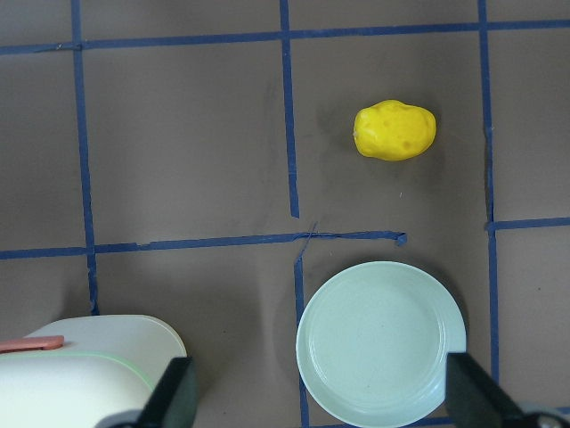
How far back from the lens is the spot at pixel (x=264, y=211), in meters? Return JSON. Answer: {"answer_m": 0.490}
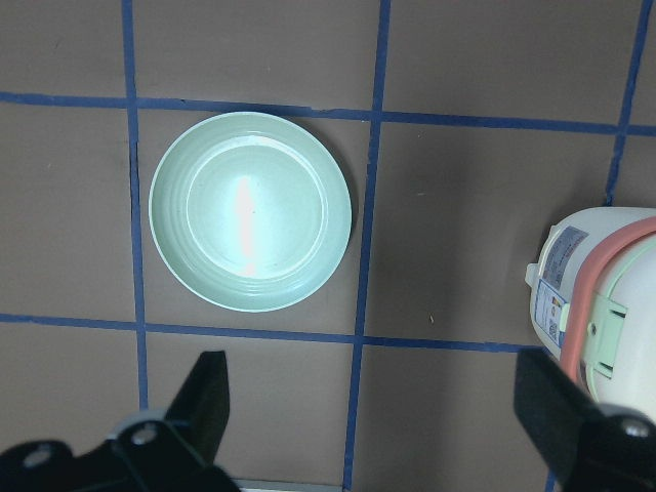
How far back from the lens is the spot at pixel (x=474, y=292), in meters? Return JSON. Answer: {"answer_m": 0.499}
